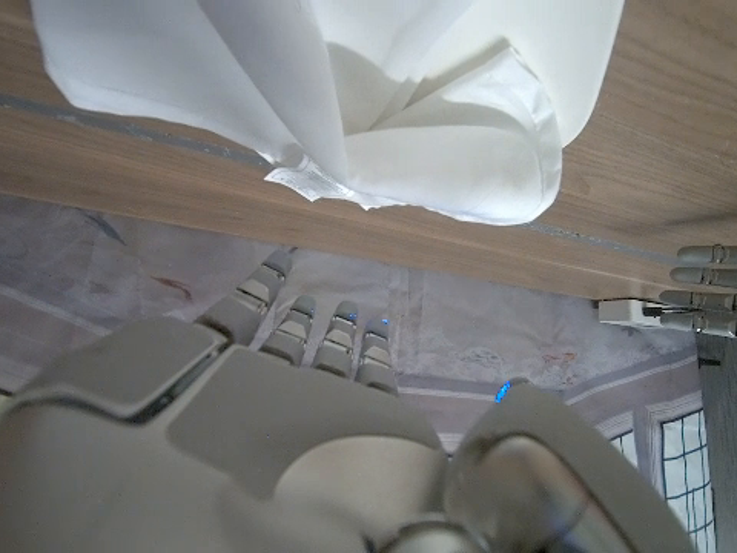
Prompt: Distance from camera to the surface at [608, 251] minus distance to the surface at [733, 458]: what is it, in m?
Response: Around -0.92 m, I think.

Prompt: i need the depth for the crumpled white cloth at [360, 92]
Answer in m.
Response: Approximately 0.19 m.

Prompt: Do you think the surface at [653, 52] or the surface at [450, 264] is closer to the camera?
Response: Pretty sure it's the surface at [653, 52].

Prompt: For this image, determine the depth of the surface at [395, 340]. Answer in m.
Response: Estimated at 0.61 m.

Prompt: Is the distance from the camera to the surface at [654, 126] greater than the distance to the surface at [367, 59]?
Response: yep

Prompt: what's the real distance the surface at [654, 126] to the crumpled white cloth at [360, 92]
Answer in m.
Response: Around 0.19 m, point to point.

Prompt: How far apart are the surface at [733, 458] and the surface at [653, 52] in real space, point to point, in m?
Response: Roughly 1.94 m in a straight line.

